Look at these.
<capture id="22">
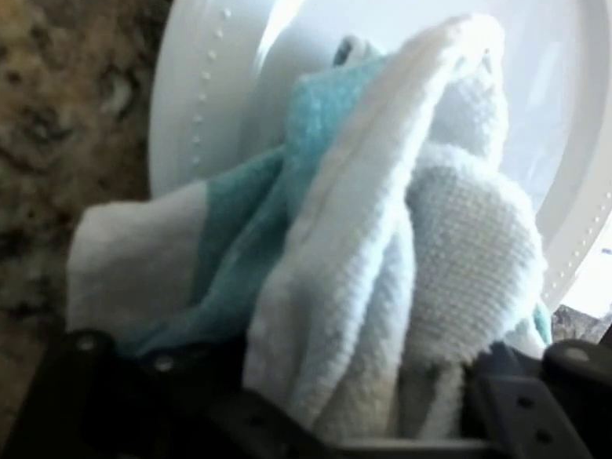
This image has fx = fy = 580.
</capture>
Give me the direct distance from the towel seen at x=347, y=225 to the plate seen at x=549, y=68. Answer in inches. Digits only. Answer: 5.3
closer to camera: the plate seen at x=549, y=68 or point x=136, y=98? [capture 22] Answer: point x=136, y=98
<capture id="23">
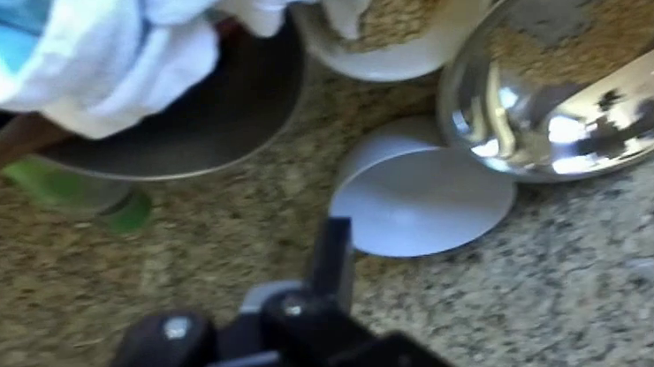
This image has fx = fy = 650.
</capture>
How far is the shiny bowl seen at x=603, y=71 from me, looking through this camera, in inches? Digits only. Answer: 21.1
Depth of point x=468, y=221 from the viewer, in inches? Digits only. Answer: 24.0
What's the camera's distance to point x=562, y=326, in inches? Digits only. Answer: 21.7
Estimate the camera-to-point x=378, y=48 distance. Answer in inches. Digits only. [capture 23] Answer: 18.5
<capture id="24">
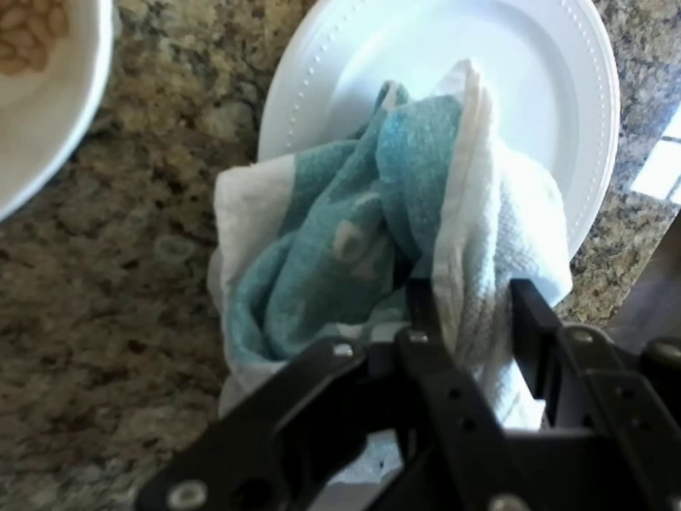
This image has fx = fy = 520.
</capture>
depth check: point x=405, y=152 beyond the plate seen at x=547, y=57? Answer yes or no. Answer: No
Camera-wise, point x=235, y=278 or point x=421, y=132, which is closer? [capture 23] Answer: point x=421, y=132
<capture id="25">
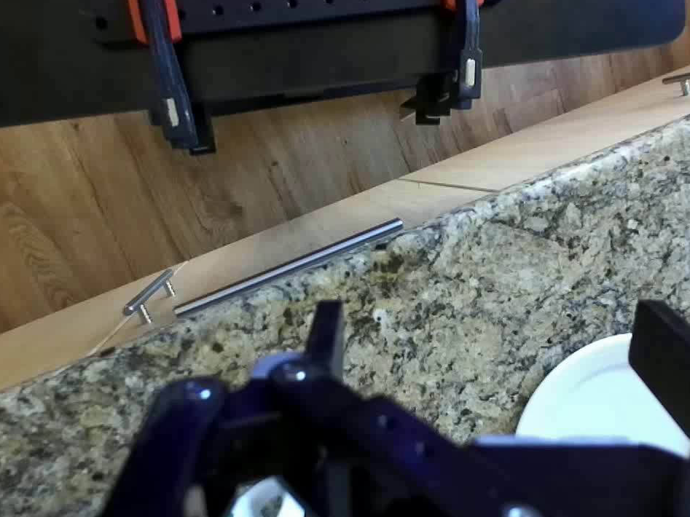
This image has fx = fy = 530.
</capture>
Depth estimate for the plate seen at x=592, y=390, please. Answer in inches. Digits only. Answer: 16.2
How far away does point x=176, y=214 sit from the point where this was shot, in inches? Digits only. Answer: 50.7
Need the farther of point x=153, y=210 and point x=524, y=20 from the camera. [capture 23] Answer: point x=153, y=210
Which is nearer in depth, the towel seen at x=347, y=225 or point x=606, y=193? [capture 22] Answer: towel seen at x=347, y=225
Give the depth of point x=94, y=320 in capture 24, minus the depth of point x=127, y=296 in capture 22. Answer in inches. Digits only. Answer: 3.4
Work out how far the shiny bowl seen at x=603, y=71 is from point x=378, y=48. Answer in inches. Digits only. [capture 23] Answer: 8.3
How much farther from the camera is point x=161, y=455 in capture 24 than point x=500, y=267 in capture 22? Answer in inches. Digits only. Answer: 4.8
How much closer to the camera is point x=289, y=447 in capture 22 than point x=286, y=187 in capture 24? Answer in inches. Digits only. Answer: 3.8
